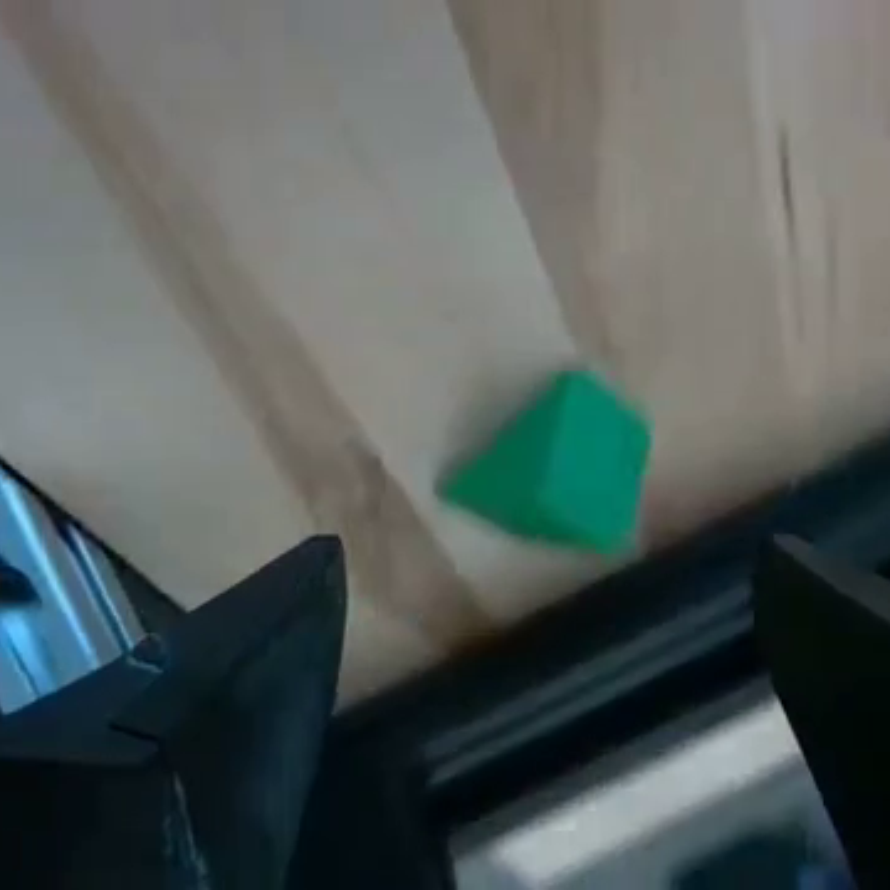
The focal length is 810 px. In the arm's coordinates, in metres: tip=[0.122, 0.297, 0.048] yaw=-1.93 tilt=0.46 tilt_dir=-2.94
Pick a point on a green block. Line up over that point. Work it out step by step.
Green block: pixel (550, 483)
Where the gripper would land: (470, 326)
Error right in the picture ≈ 0.011 m
Error up in the picture ≈ -0.026 m
Picture right, in the arm's axes = (cos(yaw), sin(yaw)) = (cos(-1.93), sin(-1.93)) = (-0.352, -0.936)
Picture up, in the arm's axes = (-sin(yaw), cos(yaw)) = (0.936, -0.352)
Move = error right × picture right + error up × picture up = 0.011 × (-0.352, -0.936) + (-0.026) × (0.936, -0.352) = (-0.028, -0.001) m
Goal = tip + move = (0.122, 0.297) + (-0.028, -0.001) = (0.094, 0.296) m
Length of the move = √((-0.028)² + (-0.001)²) = 0.028 m
Lined up before the move (within 0.02 m)? 0.028 ≥ 0.02, so no
